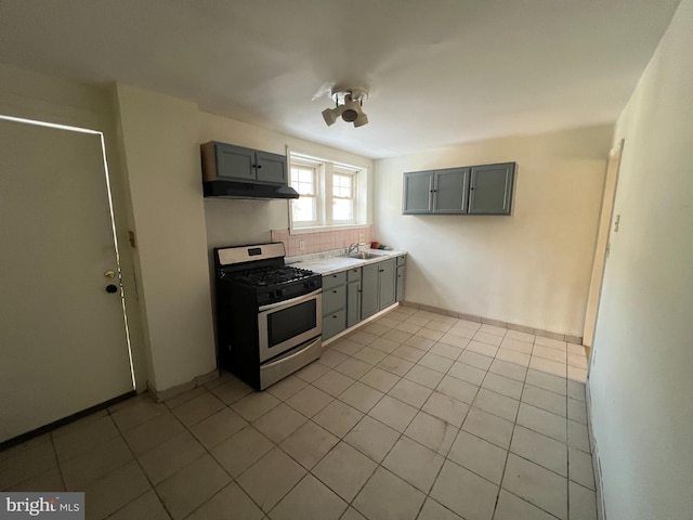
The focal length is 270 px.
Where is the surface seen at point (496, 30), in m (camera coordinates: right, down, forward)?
(0.72, -1.09, 1.30)

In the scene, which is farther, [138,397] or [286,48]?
[138,397]

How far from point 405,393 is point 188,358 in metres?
1.85

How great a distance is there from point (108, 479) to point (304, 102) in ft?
9.01

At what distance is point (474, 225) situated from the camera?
3584mm

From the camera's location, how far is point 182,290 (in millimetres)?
2238

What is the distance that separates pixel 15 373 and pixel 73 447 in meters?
0.60

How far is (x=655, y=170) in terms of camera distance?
1.29 metres

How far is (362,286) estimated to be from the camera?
3.41m

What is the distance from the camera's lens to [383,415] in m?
2.04

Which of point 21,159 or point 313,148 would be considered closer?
point 21,159

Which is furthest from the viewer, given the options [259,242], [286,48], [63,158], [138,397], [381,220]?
[381,220]

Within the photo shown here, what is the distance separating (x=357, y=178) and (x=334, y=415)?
339 cm

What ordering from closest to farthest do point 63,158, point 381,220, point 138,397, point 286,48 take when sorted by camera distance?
point 286,48 < point 63,158 < point 138,397 < point 381,220

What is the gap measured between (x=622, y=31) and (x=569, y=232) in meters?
2.19

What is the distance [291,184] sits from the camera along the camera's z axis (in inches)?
134

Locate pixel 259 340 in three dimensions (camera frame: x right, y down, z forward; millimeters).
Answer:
(-706, 653, 2215)

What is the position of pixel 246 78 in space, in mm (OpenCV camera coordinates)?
(-652, -1180, 1779)

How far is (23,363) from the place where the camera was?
176 cm

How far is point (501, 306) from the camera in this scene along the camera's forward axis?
3537 mm

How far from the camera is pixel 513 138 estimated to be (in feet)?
10.4

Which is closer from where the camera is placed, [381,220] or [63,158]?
[63,158]

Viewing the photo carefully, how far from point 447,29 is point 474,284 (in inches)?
120
